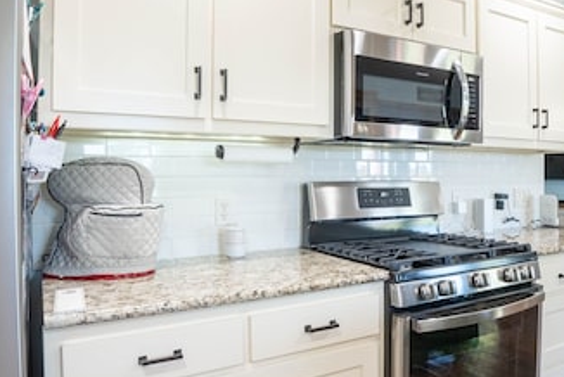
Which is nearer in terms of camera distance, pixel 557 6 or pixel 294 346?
pixel 294 346

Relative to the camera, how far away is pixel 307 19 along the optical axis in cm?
195

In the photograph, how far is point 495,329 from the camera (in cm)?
186

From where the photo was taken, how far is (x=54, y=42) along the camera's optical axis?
62.7 inches

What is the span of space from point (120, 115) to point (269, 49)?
23.0 inches

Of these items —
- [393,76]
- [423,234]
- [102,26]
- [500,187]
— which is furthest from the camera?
[500,187]

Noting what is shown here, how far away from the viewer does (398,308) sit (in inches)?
65.1

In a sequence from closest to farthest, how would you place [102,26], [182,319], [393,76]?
[182,319] → [102,26] → [393,76]

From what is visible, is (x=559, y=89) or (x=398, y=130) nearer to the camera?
(x=398, y=130)

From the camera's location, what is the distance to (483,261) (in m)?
1.83

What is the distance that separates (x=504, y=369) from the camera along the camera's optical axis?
6.27 feet

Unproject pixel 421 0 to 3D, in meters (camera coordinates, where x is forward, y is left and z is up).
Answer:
(2.19, -0.63, 0.84)

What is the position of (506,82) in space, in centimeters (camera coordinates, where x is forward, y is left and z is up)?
(249, -117, 55)

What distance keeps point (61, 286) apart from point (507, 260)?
1558 mm

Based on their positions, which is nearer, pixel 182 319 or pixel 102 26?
pixel 182 319

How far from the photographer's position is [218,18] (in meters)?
1.79

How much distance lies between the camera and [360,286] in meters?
1.64

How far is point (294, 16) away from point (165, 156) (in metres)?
0.73

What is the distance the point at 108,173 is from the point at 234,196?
56cm

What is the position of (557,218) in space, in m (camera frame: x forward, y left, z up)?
(3.05, -1.78, -0.19)

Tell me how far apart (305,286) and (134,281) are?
20.5 inches

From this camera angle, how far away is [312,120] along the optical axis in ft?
6.47

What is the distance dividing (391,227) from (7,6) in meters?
1.76
